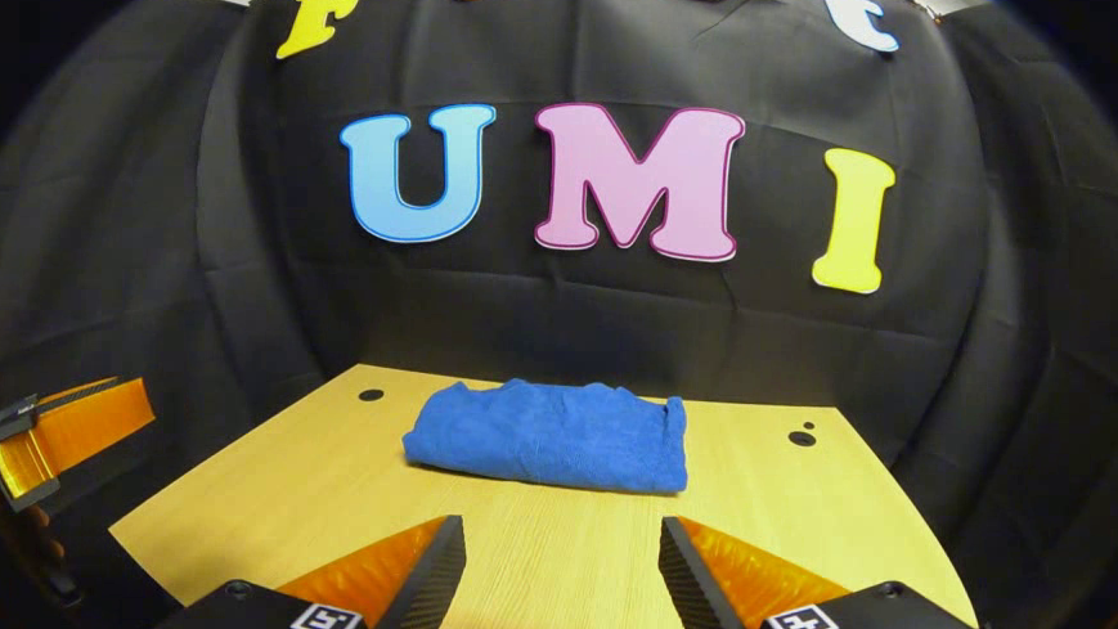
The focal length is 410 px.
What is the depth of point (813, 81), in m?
0.48
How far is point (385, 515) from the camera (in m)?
0.45
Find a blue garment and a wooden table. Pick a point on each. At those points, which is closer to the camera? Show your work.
Blue garment: at (555, 435), depth ≈ 62.8 cm
Wooden table: at (529, 611), depth ≈ 32.6 cm
Compare the depths: 32.6 < 62.8
Closer: wooden table
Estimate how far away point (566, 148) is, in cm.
63.1
